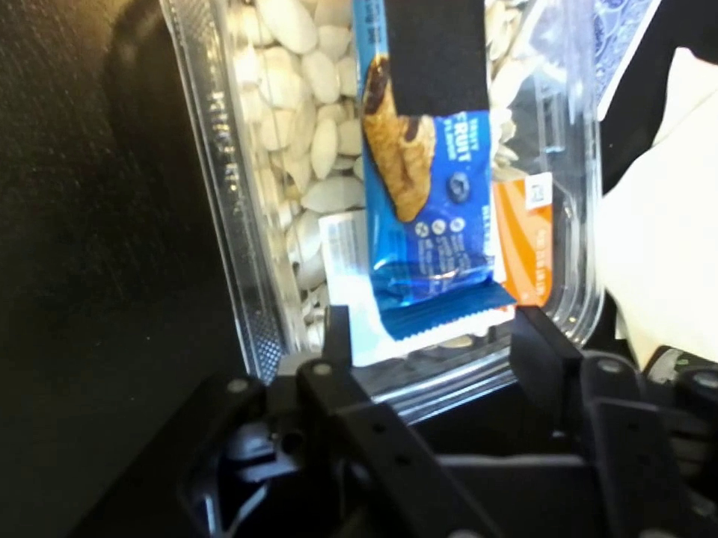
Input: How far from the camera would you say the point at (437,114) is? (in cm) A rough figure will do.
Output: 16 cm.
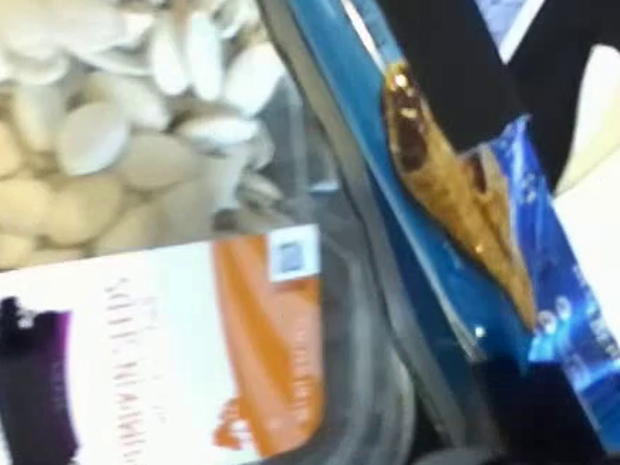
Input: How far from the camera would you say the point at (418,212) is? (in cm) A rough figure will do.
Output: 16 cm.
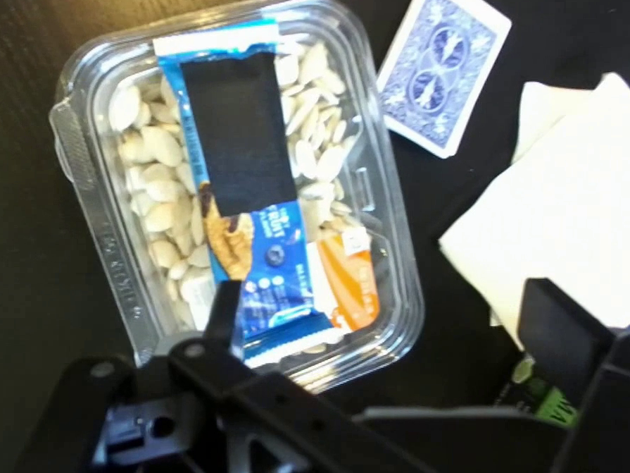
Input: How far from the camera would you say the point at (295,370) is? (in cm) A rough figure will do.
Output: 25 cm.
